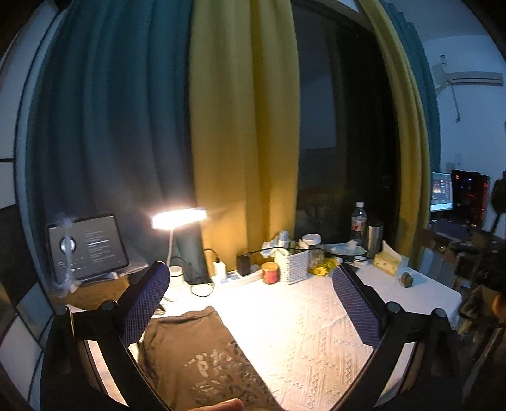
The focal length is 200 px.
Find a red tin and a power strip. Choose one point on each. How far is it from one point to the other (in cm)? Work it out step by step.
Red tin: at (270, 272), depth ≈ 62.3 cm
Power strip: at (237, 278), depth ≈ 63.4 cm
Gap across the image ≈ 11.4 cm
Depth gap = 63.4 - 62.3 = 1.1 cm
Distance = √(gap across the image² + depth gap²) = √(11.4² + 1.1²) = 11.5 cm
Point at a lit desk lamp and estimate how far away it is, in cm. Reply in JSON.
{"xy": [179, 218], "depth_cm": 44.3}
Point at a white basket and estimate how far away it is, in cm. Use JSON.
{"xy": [293, 266], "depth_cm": 60.8}
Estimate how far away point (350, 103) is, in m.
0.95
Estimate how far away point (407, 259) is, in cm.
53.3
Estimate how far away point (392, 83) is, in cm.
65.8
